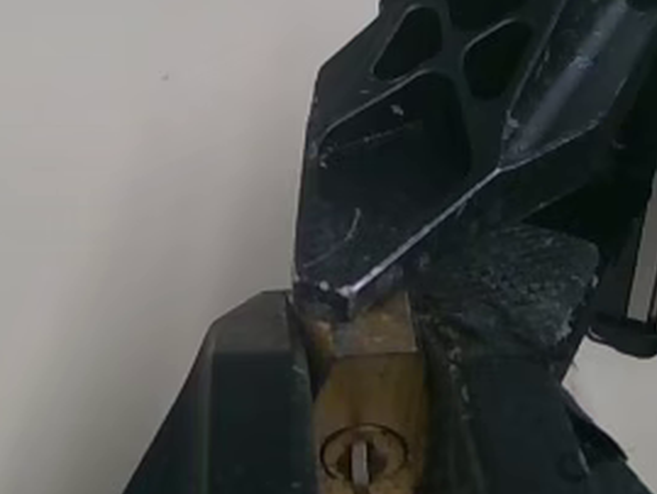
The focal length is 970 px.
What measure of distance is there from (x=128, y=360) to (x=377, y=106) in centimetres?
18.3

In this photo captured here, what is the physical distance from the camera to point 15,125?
1.060 feet

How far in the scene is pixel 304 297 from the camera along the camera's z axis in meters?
0.085

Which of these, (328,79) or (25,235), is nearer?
(328,79)

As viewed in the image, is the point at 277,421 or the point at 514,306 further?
the point at 514,306

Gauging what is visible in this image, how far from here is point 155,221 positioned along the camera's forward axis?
1.012 feet

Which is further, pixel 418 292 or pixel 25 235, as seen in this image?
pixel 25 235

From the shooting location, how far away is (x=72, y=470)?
231mm

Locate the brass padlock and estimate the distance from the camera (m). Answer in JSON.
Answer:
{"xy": [370, 407], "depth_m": 0.084}

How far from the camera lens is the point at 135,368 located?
26.1 cm

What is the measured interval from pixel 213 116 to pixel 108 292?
10.8 centimetres

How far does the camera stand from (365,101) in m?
0.095

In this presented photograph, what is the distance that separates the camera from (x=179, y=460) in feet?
0.235

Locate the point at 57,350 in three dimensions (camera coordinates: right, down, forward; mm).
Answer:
(-73, 28, 256)

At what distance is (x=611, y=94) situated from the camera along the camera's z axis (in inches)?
4.05

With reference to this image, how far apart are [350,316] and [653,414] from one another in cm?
27.4

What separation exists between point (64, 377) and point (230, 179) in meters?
0.110

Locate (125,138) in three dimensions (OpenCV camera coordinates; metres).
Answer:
(-0.072, -0.038, 0.336)
